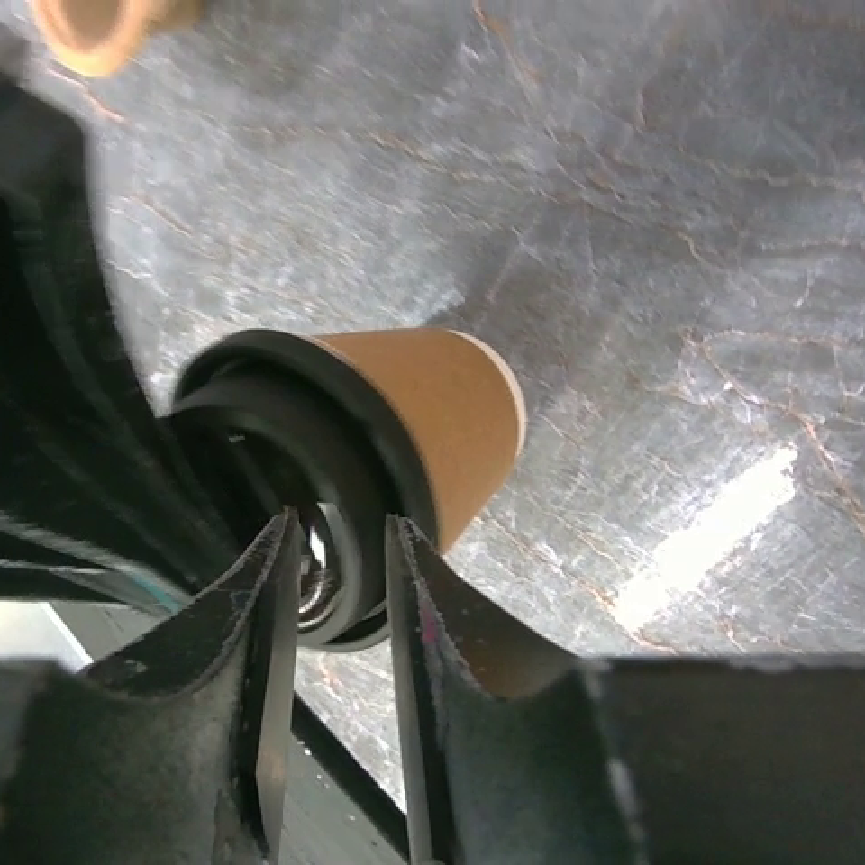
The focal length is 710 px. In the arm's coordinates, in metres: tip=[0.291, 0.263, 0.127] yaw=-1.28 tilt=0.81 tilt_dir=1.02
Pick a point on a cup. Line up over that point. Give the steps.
Cup: pixel (453, 422)
Going straight down, the gripper lands at: (400, 497)
Error right in the picture ≈ -0.001 m
Error up in the picture ≈ 0.011 m
Picture right, in the arm's axes = (cos(yaw), sin(yaw)) = (cos(-1.28), sin(-1.28)) = (0.287, -0.958)
Picture up, in the arm's axes = (-sin(yaw), cos(yaw)) = (0.958, 0.287)
Move = error right × picture right + error up × picture up = -0.001 × (0.287, -0.958) + 0.011 × (0.958, 0.287) = (0.010, 0.004) m
Goal = tip + move = (0.291, 0.263) + (0.010, 0.004) = (0.301, 0.267) m
Distance to move = √(0.010² + 0.004²) = 0.011 m
Lined up already (within 0.02 m)? 0.011 < 0.02, so yes
